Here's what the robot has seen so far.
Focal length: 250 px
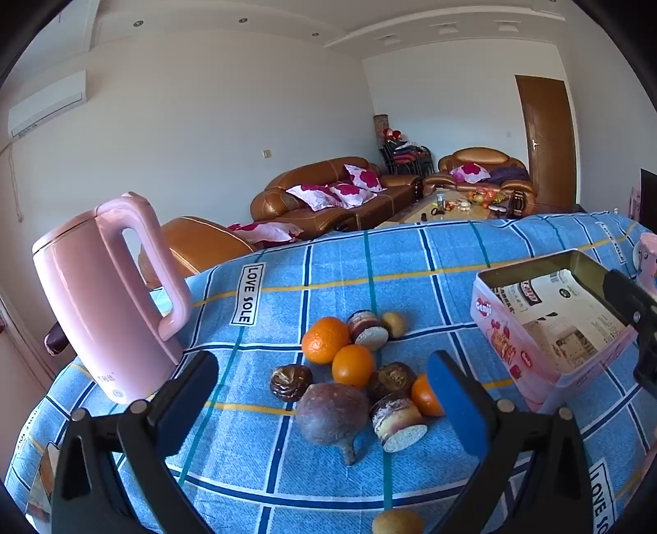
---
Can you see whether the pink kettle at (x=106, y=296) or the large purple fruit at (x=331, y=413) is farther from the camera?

pink kettle

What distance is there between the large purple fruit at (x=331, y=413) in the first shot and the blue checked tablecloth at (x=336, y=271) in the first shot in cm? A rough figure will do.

20

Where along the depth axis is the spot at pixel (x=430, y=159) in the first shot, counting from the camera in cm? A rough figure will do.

349

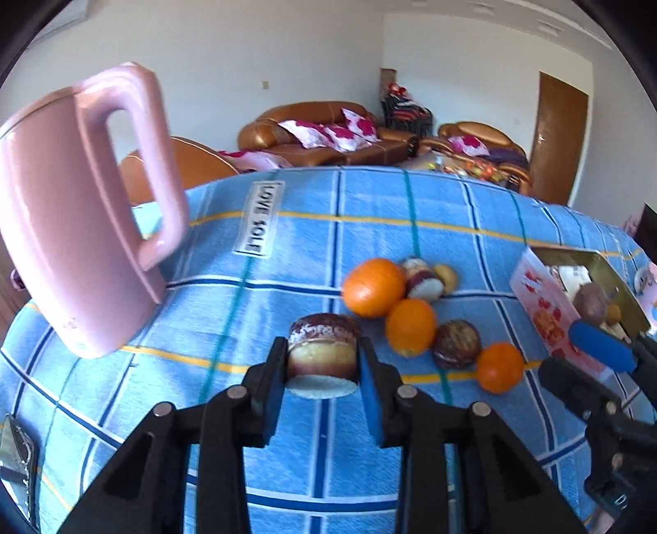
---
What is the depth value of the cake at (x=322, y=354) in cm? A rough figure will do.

10

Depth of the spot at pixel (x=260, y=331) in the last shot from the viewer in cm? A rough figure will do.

18

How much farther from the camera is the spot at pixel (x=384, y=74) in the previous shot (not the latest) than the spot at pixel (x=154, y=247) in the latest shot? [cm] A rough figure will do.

301

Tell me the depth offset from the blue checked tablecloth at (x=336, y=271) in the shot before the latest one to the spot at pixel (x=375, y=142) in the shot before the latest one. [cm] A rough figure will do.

346

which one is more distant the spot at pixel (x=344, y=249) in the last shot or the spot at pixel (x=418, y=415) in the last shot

spot at pixel (x=344, y=249) in the last shot

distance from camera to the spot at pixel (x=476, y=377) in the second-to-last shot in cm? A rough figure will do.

17

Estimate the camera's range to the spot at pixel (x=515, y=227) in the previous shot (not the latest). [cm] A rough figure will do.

29

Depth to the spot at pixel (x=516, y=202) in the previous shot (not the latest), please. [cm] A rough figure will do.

219

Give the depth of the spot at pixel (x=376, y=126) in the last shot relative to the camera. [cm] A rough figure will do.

283

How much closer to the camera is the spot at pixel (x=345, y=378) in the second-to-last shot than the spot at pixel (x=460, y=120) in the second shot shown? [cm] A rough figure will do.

266

